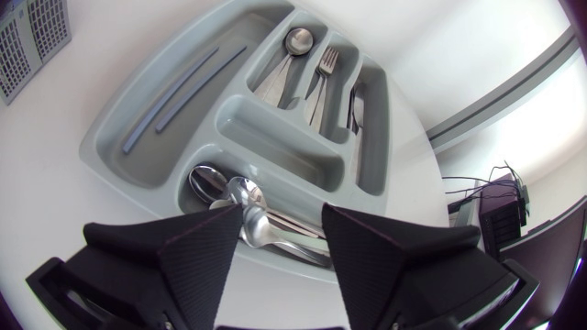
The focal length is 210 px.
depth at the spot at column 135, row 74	0.14 metres
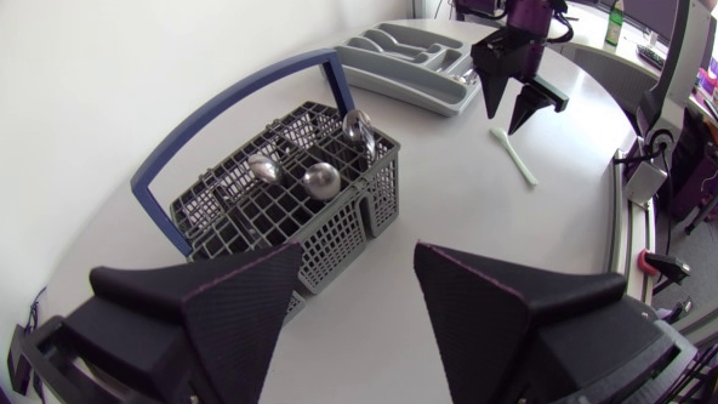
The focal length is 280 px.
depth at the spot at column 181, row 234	0.21 metres
